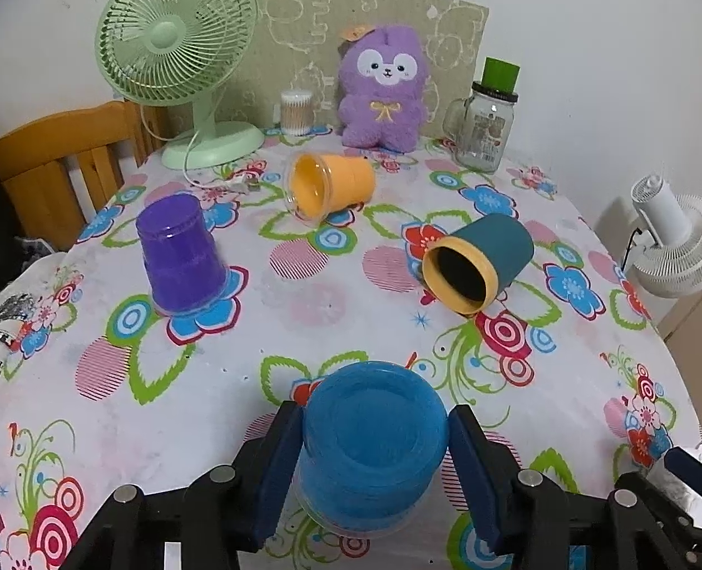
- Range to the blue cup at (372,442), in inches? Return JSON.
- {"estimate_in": 4.4}
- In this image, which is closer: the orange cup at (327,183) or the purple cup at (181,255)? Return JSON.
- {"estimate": "purple cup"}
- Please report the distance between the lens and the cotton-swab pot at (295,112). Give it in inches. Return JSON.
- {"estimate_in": 20.7}
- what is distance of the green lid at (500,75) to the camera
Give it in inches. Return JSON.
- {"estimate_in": 15.7}
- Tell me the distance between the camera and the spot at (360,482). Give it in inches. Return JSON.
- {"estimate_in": 3.9}
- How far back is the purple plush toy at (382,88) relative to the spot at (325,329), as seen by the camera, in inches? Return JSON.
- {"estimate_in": 7.8}
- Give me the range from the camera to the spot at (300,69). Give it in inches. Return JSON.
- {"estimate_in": 20.3}
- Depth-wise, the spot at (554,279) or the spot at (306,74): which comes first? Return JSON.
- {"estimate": "spot at (554,279)"}
